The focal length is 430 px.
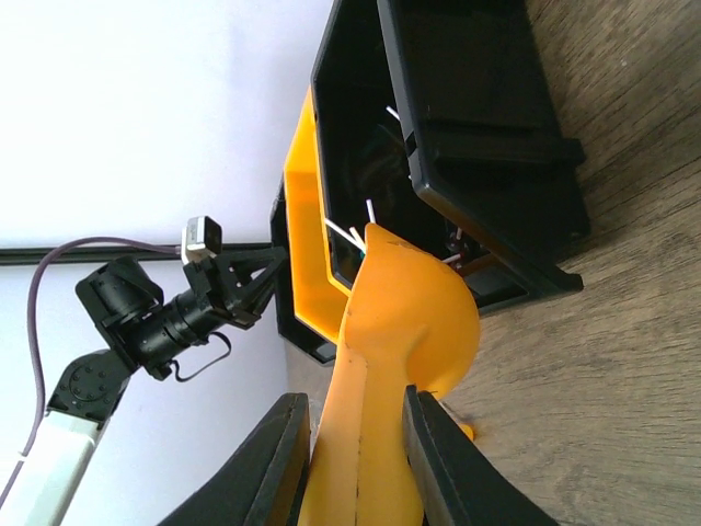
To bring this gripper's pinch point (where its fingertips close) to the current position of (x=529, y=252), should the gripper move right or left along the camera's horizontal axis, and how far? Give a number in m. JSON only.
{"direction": "right", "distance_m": 0.062}

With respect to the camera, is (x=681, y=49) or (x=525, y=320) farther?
(x=525, y=320)

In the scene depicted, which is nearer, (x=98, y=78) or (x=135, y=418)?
(x=98, y=78)

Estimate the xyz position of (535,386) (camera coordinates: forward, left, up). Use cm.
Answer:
(20.8, -9.1, -6.0)

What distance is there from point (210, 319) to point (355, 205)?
28.8 cm

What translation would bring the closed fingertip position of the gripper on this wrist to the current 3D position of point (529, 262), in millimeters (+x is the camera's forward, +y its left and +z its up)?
(53, -61, 35)

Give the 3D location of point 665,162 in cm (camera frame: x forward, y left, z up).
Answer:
(14.3, -10.7, 3.4)

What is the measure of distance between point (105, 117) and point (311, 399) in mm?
534

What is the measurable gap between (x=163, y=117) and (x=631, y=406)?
0.681 meters

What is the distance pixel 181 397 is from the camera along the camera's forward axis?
0.891m

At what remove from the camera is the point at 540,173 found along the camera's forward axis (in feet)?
0.546

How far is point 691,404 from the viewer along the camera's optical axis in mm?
139

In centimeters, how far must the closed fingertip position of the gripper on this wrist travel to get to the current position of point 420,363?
3.1

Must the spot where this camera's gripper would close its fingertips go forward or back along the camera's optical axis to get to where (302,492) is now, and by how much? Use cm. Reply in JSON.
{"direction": "back", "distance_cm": 3.9}

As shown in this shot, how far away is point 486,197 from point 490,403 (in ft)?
0.461

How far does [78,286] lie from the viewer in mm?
454

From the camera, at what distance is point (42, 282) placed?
0.912 metres

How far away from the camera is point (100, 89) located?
22.76 inches

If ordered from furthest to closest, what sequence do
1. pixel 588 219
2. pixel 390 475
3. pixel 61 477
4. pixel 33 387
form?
pixel 33 387, pixel 61 477, pixel 588 219, pixel 390 475

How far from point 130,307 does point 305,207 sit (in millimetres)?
237

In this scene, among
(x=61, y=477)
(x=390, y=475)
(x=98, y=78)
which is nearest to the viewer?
(x=390, y=475)

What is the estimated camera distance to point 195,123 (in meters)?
0.668

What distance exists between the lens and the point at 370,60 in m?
0.262

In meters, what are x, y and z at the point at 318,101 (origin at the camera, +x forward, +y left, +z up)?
(0.267, 0.019, 0.101)

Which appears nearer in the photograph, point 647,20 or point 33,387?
point 647,20

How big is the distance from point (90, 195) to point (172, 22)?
0.413 metres

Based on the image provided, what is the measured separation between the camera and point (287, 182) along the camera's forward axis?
1.216 feet
